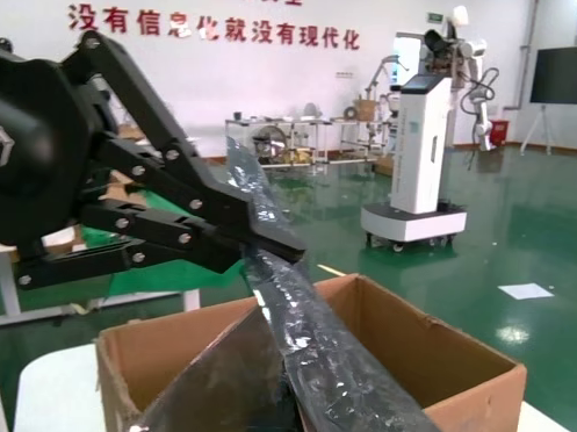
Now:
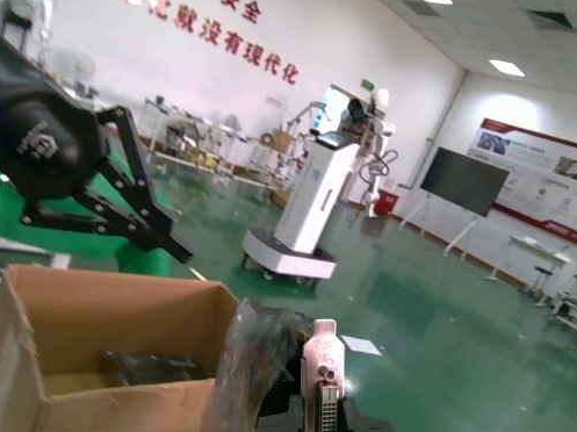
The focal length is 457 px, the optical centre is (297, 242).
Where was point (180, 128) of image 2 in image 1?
[265, 135]
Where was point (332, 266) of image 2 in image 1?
[463, 216]
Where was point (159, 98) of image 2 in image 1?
[237, 113]
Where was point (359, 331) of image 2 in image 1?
[512, 276]
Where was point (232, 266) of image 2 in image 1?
[359, 250]
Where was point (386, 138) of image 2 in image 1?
[479, 58]
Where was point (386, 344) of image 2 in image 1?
[551, 282]
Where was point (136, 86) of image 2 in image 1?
[215, 112]
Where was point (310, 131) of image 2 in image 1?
[391, 89]
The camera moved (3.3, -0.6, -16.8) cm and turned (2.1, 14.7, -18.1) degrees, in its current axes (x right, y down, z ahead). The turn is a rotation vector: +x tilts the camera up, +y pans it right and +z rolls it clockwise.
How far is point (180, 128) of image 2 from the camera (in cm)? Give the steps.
Same point in image 1: (265, 135)
Lens distortion: small
Corrected for the turn = (265, 135) rotated by (-2.1, -14.7, 18.1) degrees = (180, 125)
Shift in y = 125 - 128 = -3 px, too small to triangulate
Estimated depth ≈ 644.3 cm
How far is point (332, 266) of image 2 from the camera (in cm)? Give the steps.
Same point in image 1: (463, 216)
Lens distortion: small
Corrected for the turn = (463, 216) rotated by (-2.1, -14.7, 18.1) degrees = (338, 266)
Shift in x = 338 - 332 = 6 px, too small to triangulate
Estimated depth ≈ 364.6 cm
